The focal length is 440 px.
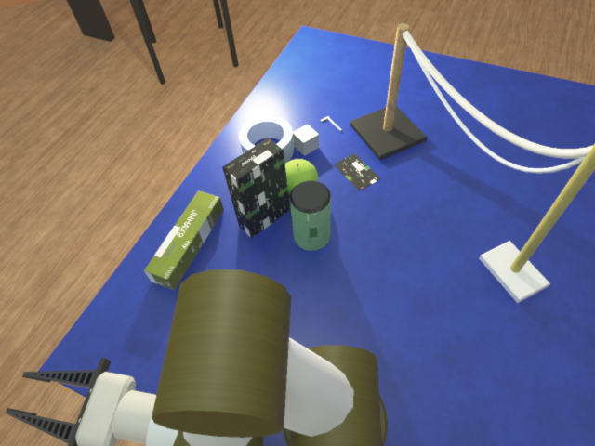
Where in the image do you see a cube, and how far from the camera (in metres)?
[306,139], 0.898 metres

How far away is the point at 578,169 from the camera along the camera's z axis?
534 millimetres

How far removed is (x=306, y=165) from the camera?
82.0 centimetres

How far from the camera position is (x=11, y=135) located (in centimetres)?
206.9

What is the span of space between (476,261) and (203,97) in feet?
5.676

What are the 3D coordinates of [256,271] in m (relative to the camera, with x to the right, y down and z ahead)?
(-0.072, 0.085, 0.772)

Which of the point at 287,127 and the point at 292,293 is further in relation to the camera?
the point at 287,127

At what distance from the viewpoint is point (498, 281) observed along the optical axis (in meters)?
0.734

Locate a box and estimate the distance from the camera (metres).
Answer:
[258,187], 0.729 metres

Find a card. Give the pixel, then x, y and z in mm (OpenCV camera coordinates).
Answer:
(357, 172), at (121, -102, 890)

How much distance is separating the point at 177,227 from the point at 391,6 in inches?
89.21

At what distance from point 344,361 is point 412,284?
0.267 meters

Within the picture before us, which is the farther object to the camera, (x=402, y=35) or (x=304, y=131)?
(x=304, y=131)

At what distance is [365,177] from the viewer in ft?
2.889

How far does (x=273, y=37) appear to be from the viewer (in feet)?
7.918

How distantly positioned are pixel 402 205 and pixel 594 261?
13.07 inches

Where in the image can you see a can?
(310,215)

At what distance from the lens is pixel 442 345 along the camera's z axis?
0.680 m

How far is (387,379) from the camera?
655 millimetres

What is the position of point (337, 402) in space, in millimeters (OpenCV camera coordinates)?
(43, 191, 470)

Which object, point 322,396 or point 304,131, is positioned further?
point 304,131
